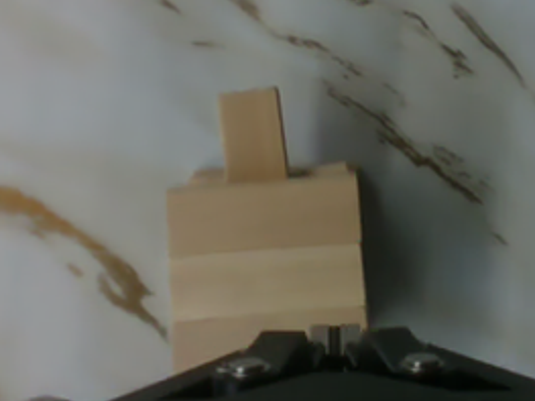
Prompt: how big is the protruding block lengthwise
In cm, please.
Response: 3.7 centimetres

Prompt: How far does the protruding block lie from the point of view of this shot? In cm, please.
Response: 36.8 centimetres

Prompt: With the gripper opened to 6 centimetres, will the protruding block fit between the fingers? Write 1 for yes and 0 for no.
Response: 1

